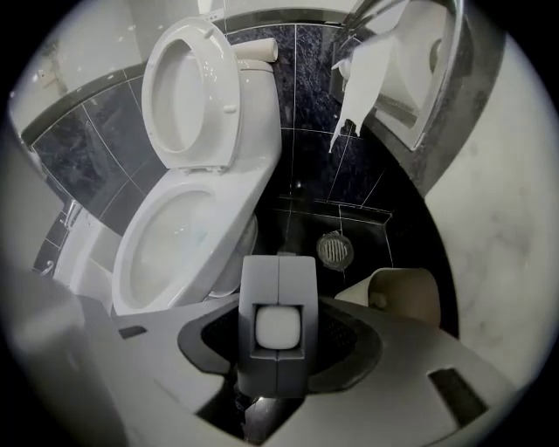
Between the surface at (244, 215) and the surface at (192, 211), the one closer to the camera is the surface at (244, 215).
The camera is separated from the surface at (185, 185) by 14.5 inches.
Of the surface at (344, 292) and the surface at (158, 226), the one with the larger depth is the surface at (344, 292).
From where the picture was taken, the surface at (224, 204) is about 11.8 inches away.
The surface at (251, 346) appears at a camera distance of 2.5 inches.
